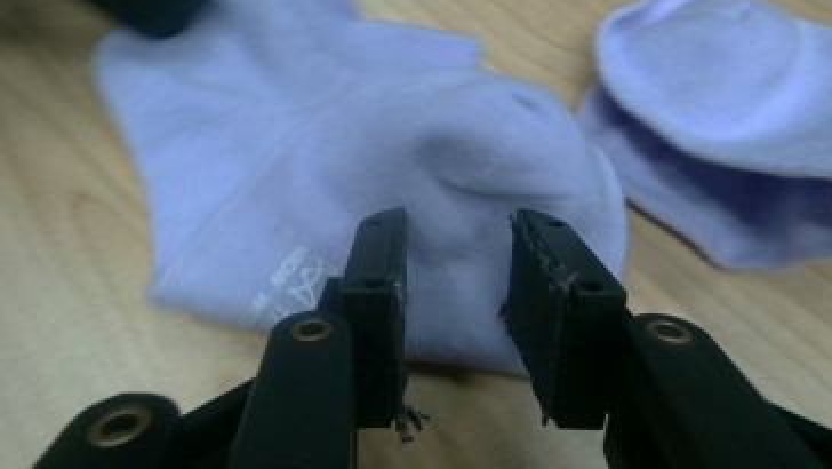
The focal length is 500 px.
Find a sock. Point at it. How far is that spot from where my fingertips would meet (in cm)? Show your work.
Where the fingertips would meet: at (449, 269), depth ≈ 11.2 cm
Sock: at (309, 117), depth ≈ 11.4 cm
Forward = object depth - fingertip depth = 11.4 - 11.2 = 0.2 cm
Right of the fingertips ≈ -3.2 cm
Down from the fingertips ≈ -3.5 cm
Distance = sqrt(forward^2 + right^2 + down^2) = sqrt(0.2^2 + (-3.2)^2 + (-3.5)^2) = 4.7 cm
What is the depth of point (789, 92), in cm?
12.0
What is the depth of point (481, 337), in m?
0.095
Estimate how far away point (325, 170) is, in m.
0.102
